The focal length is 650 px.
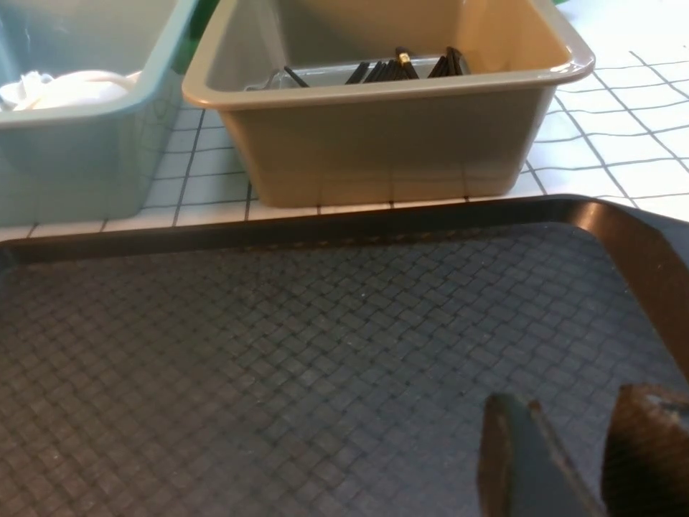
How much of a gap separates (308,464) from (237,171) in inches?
10.23

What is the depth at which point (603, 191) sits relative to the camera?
1.375 ft

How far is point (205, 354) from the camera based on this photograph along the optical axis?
32.4 centimetres

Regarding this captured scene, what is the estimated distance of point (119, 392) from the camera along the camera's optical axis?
308 millimetres

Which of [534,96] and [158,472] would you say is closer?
[158,472]

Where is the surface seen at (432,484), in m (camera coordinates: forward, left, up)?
(0.255, -0.034, -0.089)

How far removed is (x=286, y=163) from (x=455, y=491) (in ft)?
0.734

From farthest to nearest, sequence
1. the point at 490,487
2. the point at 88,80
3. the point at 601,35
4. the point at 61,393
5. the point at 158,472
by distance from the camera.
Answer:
the point at 601,35, the point at 88,80, the point at 61,393, the point at 158,472, the point at 490,487

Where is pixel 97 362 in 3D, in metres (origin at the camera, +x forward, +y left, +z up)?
(0.325, 0.124, -0.053)

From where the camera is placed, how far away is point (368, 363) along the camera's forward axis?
30.9 centimetres

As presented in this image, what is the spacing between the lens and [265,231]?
0.396 metres

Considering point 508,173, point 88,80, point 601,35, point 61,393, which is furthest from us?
point 601,35

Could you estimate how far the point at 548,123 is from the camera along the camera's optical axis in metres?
0.492

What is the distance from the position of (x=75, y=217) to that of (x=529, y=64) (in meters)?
0.315

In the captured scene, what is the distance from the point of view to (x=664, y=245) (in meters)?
0.326

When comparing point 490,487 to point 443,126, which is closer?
point 490,487

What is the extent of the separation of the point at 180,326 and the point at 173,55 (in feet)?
0.628

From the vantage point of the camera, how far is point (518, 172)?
41.4cm

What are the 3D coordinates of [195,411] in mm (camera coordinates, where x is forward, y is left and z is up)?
(295, 68, -70)

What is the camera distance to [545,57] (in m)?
0.397

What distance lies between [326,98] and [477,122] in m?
0.088

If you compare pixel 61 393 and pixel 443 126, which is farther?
pixel 443 126

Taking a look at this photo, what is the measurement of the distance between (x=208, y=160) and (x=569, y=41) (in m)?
0.261
